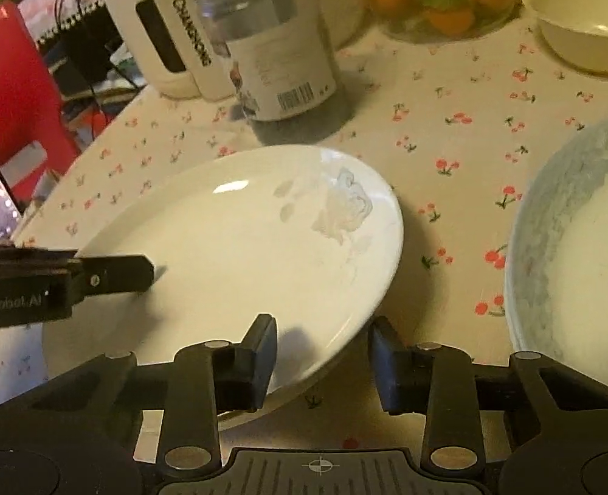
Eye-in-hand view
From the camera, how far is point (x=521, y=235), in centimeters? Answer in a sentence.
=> The range from the camera to point (x=521, y=235) is 15.3 cm.
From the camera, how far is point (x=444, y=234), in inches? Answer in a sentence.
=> The estimated depth of point (x=444, y=234) from the camera is 8.2 in.
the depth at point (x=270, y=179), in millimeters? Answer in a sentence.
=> Looking through the camera, point (x=270, y=179) is about 217 mm away.
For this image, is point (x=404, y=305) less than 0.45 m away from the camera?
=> Yes
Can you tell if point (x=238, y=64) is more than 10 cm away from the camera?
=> Yes
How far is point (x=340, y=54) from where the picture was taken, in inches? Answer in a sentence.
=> Point (x=340, y=54) lies at roughly 14.2 in from the camera.
